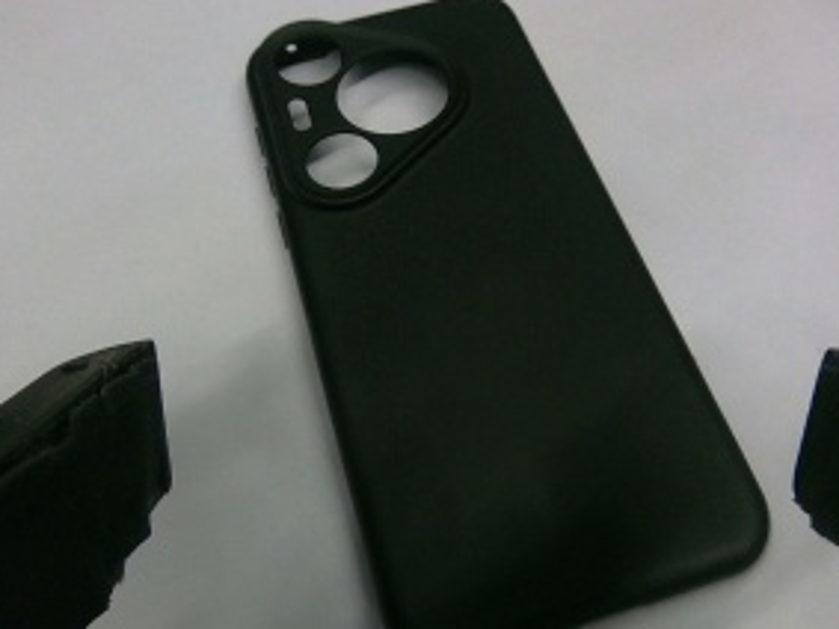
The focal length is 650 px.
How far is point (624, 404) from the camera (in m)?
0.13
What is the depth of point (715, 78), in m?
0.18
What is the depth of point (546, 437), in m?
0.13
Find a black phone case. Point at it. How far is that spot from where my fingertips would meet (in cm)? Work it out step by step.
Where the fingertips would meet: pixel (475, 387), depth ≈ 11.4 cm
Black phone case: pixel (490, 313), depth ≈ 14.0 cm
Forward = object depth - fingertip depth = 14.0 - 11.4 = 2.6 cm
Right of the fingertips ≈ 0.6 cm
Down from the fingertips ≈ -1.4 cm
Straight-line distance = √(forward² + right² + down²) = √(2.6² + 0.6² + (-1.4)²) = 3.0 cm
